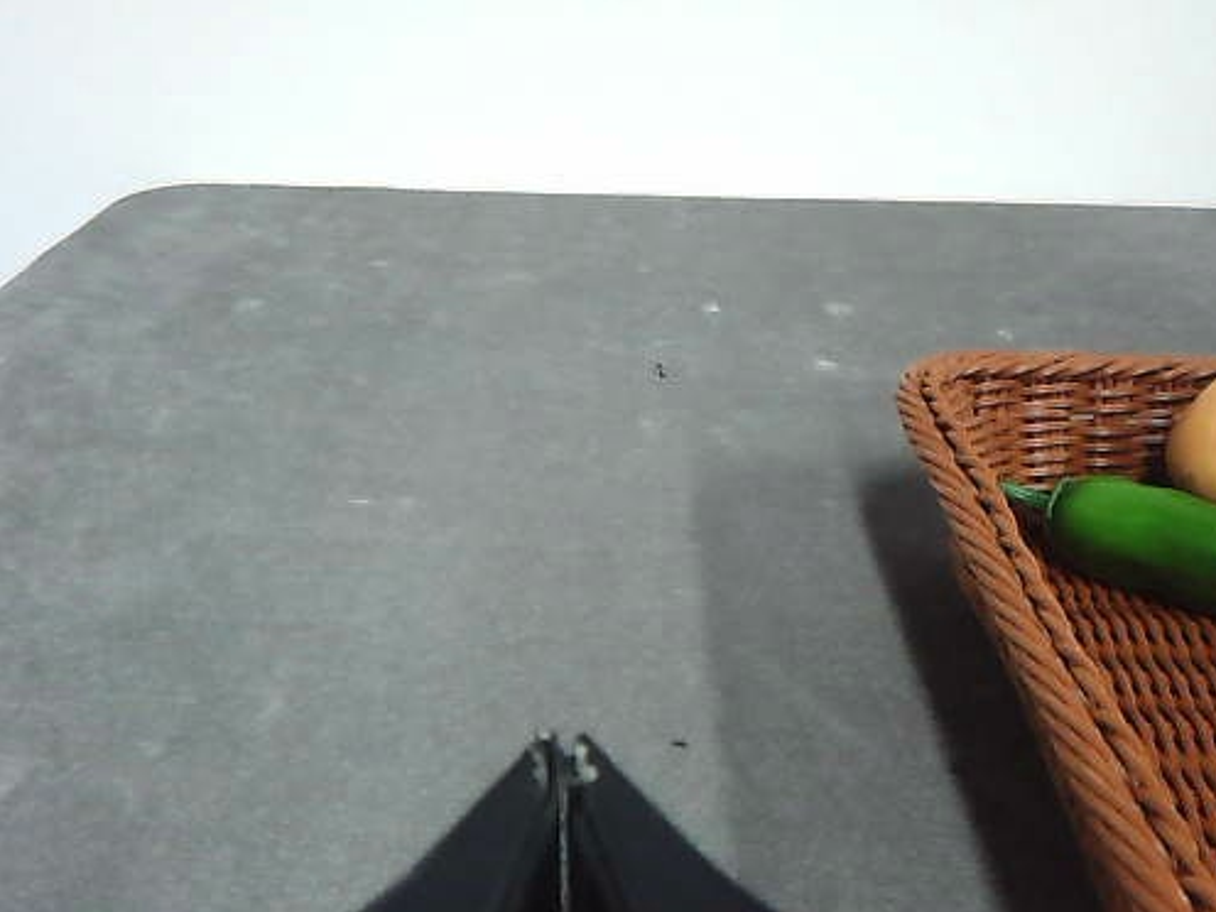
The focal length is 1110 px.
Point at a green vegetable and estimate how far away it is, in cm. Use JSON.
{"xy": [1158, 540], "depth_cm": 31.3}
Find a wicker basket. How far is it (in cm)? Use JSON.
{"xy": [1185, 729], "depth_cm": 28.5}
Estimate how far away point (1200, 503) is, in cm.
31.9
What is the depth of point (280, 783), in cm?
28.9
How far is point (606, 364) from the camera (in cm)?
51.5
